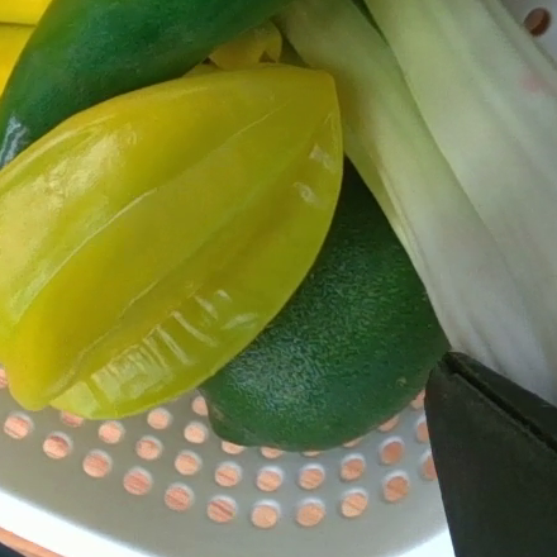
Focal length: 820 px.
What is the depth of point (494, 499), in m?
0.113
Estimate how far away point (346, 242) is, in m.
0.191
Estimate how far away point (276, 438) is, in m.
0.213
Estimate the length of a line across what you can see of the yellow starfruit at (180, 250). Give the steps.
Actual span ≈ 5.7 cm
Edges: (81, 112), (247, 343)
Span in pixels = √((247 − 81)² + (343 − 112)²) = 284 px
